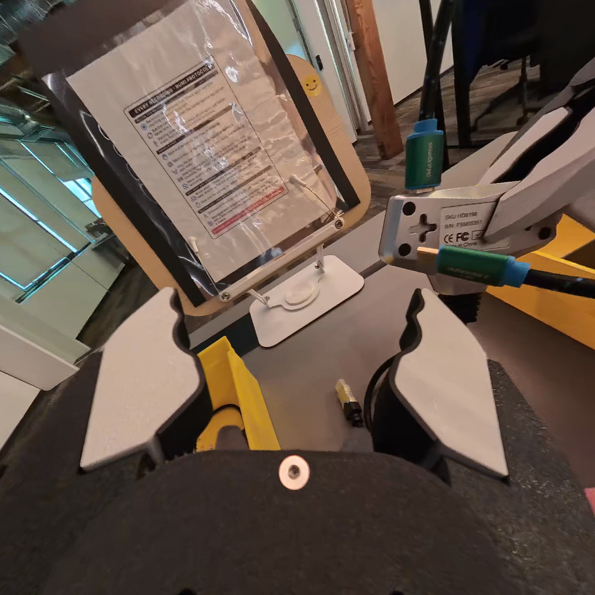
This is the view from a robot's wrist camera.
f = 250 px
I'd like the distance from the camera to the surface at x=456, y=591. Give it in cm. 3.7
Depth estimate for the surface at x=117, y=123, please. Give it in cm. 30.2
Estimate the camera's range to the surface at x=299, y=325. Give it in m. 0.448
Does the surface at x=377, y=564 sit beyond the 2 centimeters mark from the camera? Yes
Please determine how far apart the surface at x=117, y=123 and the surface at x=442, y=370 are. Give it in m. 0.416
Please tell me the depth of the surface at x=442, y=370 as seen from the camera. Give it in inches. 3.0
